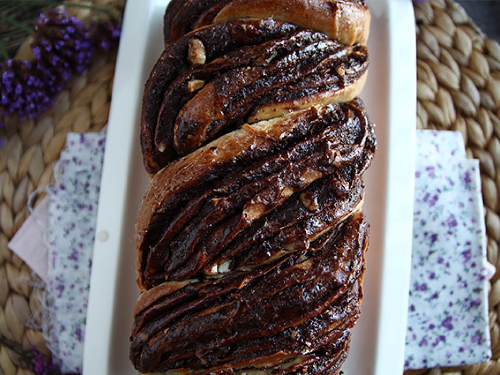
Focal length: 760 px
1. Estimate how far from the lens the floral print napkin at (447,258) is.
44.3 cm
2. how about point (424,140), is it farther than 29 cm from the camera
Reply YES or NO.
YES
3. What's the 3D distance point (424,140) to the floral print napkin at (447,258)?
7.1 cm
4. Need to know if point (82,271) is further from the camera than point (241,313). Reply YES or NO.
YES
5. Can you measure point (82,271) to point (241,313)?
13.1 cm
